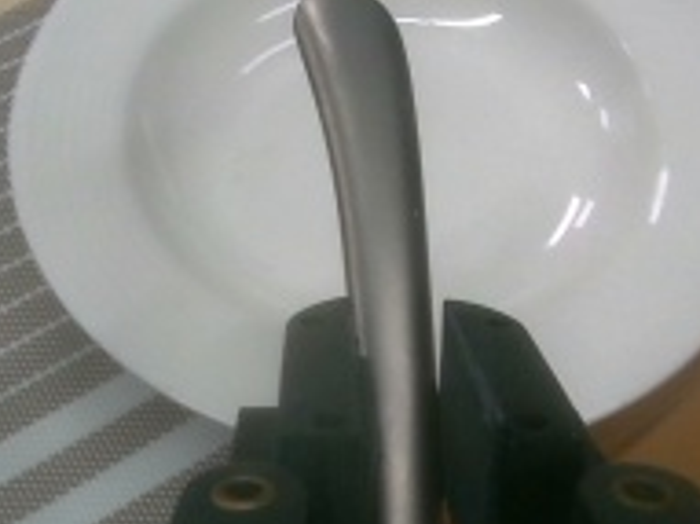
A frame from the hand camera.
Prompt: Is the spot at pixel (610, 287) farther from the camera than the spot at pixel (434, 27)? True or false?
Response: false

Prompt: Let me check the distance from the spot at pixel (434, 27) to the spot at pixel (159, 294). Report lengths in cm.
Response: about 13.5 centimeters

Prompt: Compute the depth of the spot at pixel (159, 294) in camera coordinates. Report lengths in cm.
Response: about 19.7 centimeters

